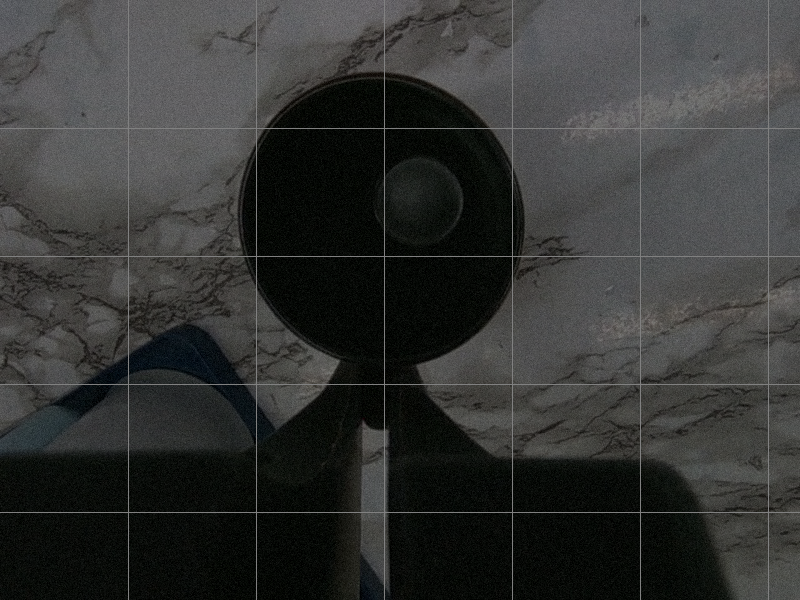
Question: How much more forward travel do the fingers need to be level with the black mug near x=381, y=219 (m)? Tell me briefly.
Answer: 0.051 m from the fingertips.

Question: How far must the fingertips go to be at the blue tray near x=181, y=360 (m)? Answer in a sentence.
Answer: The gap is 0.127 m.

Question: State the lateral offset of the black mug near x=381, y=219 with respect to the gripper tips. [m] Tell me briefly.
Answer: About 0.001 m left, I think.

